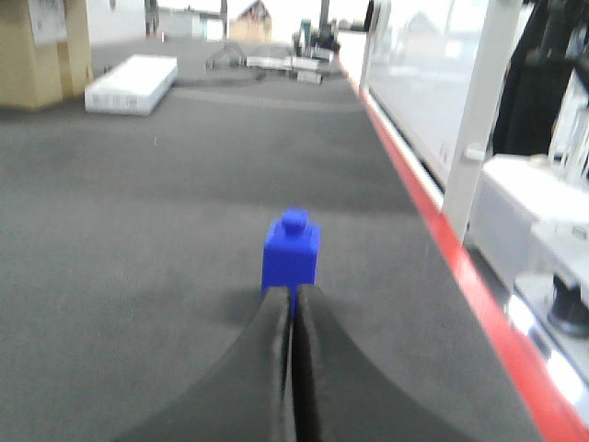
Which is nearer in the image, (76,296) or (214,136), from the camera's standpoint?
(76,296)

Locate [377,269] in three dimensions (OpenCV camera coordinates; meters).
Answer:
(0.091, 0.069, 0.495)

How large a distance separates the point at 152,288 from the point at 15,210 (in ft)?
0.82

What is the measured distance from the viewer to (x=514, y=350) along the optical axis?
390 millimetres

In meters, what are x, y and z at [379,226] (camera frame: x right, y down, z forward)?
(0.113, 0.026, 0.598)

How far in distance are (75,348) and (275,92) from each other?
1197mm

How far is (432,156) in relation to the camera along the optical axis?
789 millimetres

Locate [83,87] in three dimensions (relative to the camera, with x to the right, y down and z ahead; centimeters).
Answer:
(-53.2, -30.2, 115.9)

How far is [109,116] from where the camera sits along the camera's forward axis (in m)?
1.00

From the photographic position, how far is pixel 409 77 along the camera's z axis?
1.02 meters

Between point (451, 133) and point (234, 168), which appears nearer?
point (451, 133)

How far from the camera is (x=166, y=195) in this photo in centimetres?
63.6

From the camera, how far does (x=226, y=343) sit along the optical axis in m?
0.37

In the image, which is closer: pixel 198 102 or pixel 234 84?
pixel 198 102

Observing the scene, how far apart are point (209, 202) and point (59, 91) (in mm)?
658

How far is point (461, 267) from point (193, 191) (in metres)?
0.37

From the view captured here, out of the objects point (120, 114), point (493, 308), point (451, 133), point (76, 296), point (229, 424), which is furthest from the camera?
point (120, 114)

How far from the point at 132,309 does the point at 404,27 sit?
993 mm

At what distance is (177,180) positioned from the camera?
0.69 metres

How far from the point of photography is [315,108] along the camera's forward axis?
1268 millimetres

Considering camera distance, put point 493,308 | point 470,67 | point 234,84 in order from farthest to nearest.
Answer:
point 234,84 → point 470,67 → point 493,308

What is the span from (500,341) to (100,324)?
340 millimetres

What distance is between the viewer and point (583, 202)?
1604 mm
